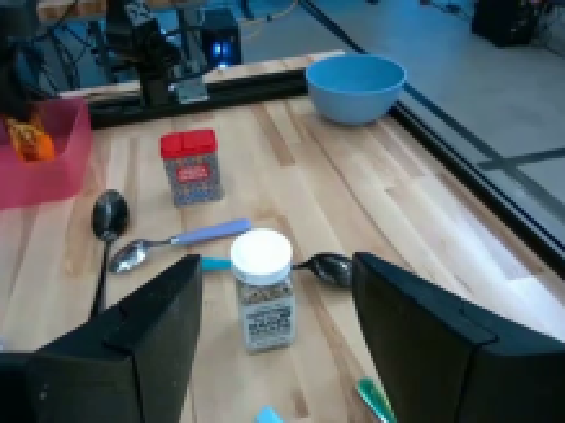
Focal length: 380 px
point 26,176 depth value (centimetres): 44.8
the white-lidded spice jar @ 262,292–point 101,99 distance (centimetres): 57.8
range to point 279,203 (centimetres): 48.0
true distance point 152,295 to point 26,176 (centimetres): 47.7
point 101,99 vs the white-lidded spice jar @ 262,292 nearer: white-lidded spice jar @ 262,292
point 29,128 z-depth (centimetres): 46.2
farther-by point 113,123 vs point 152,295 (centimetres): 55.8
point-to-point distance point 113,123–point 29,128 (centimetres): 18.1
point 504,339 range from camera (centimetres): 6.6
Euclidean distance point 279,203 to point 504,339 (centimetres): 41.7
